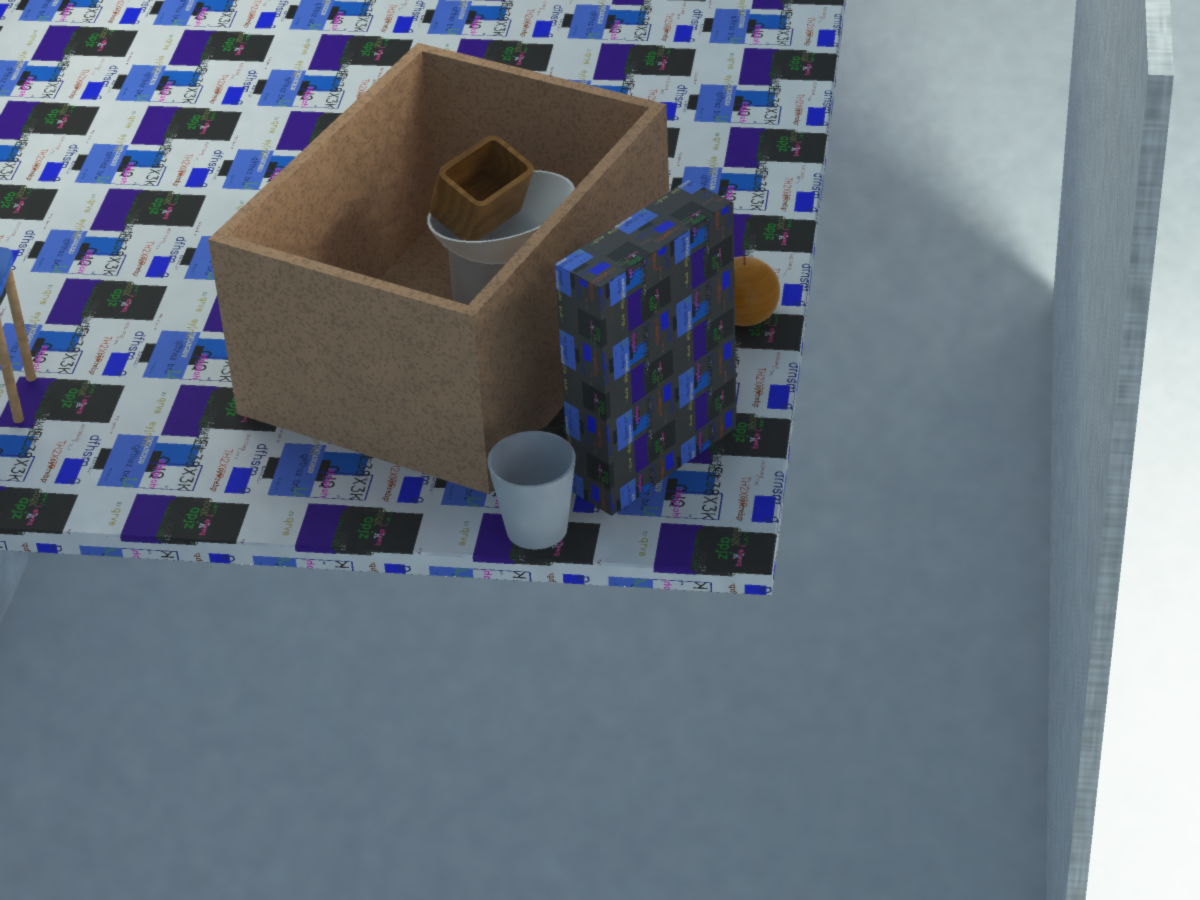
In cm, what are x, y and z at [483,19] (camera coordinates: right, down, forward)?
(-14.5, -53.6, 337.9)

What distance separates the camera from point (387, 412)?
2.68 meters

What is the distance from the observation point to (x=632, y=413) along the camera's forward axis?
8.518ft

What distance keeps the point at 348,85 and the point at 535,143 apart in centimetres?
44.9

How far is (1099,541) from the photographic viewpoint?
2518 millimetres

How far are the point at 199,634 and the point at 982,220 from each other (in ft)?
4.84

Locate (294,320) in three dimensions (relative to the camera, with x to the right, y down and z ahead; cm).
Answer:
(-30.0, -12.7, 266.5)

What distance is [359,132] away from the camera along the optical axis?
2836 mm

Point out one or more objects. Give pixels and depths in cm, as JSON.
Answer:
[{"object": "cup", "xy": [533, 486], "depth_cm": 255.0}]

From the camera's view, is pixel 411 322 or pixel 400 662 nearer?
pixel 411 322

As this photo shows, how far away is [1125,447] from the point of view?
2.41 meters

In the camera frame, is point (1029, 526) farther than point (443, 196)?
Yes

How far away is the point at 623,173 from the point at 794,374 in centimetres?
27.4

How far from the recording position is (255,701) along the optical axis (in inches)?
141.69

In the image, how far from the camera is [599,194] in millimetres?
2719

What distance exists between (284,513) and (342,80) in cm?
79.6

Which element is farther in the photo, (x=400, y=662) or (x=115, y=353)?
(x=400, y=662)

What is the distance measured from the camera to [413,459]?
2704mm
